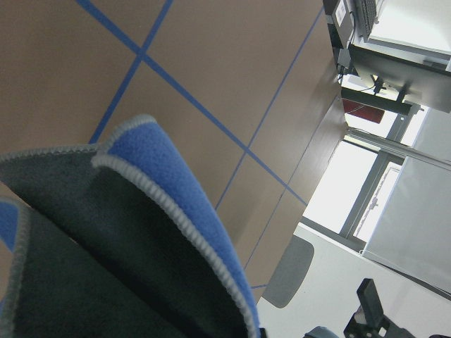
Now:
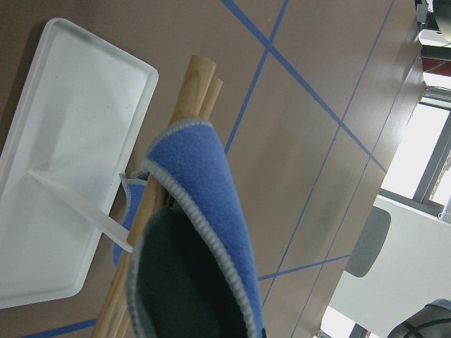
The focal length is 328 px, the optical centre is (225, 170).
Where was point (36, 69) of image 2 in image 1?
out of view
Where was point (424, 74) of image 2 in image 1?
[346, 115]
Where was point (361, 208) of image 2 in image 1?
[278, 237]
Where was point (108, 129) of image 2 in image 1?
out of view
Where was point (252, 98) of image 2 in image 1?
[121, 108]
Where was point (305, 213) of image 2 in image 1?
hidden
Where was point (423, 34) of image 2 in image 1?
[346, 77]
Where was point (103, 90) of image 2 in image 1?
out of view
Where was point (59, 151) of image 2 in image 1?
out of view
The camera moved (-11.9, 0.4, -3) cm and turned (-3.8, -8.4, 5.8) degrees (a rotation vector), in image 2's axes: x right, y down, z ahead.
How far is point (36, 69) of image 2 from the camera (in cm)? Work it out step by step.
Same point in image 1: out of view, so can't triangulate
Depth ≈ 24.1 cm
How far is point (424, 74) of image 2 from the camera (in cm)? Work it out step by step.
Same point in image 1: (346, 115)
Lens distortion: small
Without the rotation = (346, 115) rotated by (3.8, 8.4, -5.8) degrees = (398, 72)
Shift in x = 398 − 424 = -26 px
Pixels from centre = 398 − 225 = 173 px
Depth = (focal length × move right − pixels from centre × move ahead) ÷ shift = (328 × (-11.9) − 173 × (-3)) ÷ (-26) = (-3903.2 − (-519)) ÷ (-26) = -3384.2 ÷ (-26) = 130.2 cm
